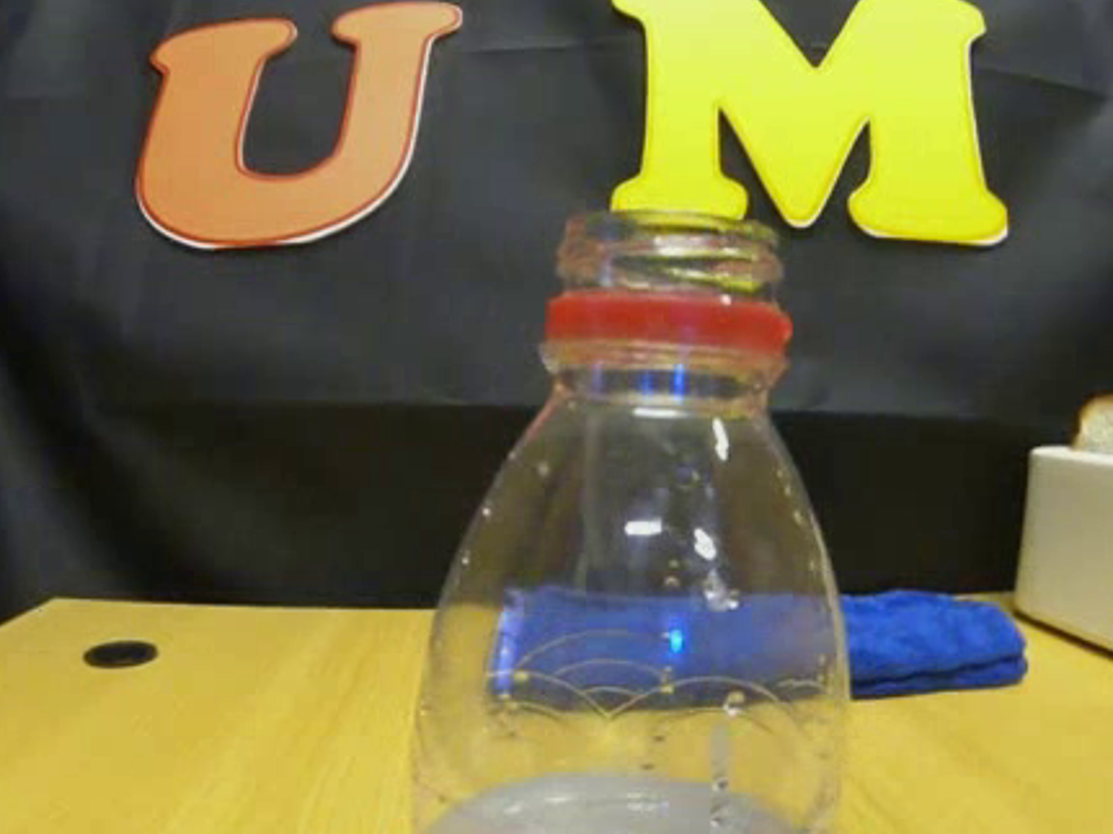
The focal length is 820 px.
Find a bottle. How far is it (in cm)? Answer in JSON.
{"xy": [633, 672], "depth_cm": 9.3}
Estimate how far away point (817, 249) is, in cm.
59.8
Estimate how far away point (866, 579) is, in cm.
66.4
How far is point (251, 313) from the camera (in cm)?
56.5
